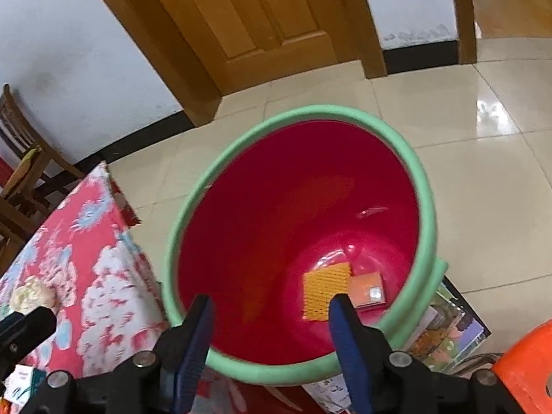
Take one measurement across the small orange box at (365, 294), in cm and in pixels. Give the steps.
Actual span: about 4.2 cm
Edge pixels: (362, 274), (368, 306)
Apparent span = sqrt((368 - 362)^2 + (306 - 274)^2) = 33 px
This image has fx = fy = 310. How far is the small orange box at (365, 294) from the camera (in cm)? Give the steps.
Depth = focal length * actual span / apparent span = 310 * 4.2 / 33 = 39.5 cm
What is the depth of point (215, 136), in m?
1.391
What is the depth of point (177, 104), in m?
1.424
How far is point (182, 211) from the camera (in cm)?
30.9
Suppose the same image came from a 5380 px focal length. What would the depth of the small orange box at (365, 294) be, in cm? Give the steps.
Depth = focal length * actual span / apparent span = 5380 * 4.2 / 33 = 684.7 cm
